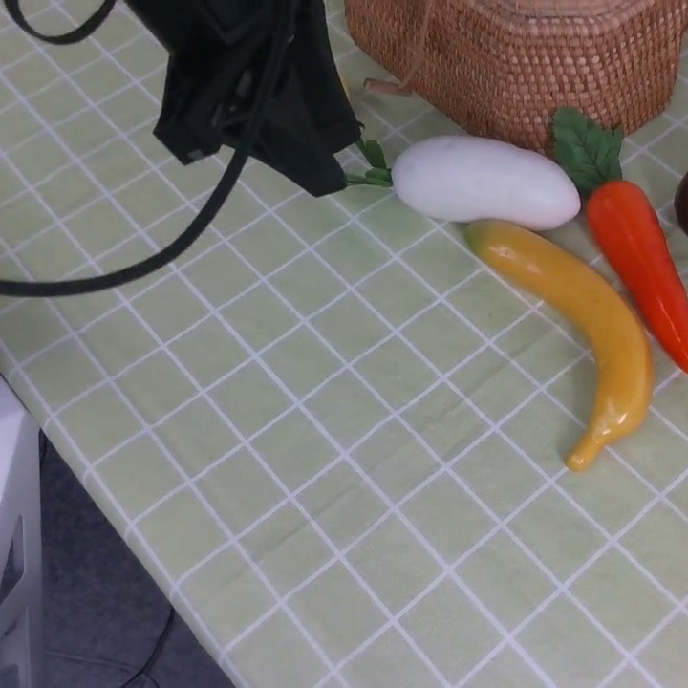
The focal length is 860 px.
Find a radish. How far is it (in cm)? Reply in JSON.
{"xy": [462, 178], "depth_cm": 56.1}
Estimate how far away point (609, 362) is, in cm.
51.3
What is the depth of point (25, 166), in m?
0.671
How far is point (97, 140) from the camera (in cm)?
68.3
